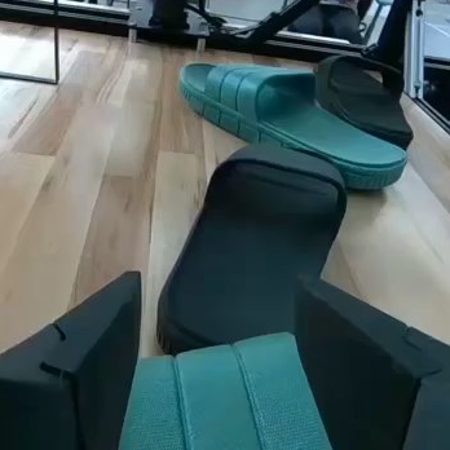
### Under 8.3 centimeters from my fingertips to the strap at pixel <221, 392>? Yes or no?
yes

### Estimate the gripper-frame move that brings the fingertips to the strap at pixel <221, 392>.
right 0.2 centimeters, down 5.4 centimeters, forward 2.4 centimeters

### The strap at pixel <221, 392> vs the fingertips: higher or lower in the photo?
lower

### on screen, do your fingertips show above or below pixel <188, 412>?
above

